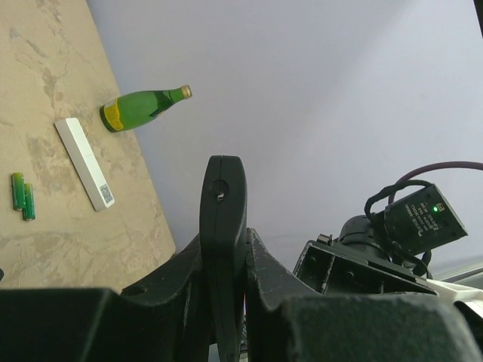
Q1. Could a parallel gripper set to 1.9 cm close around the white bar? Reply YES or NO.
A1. NO

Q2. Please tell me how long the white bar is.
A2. ~14.6 cm

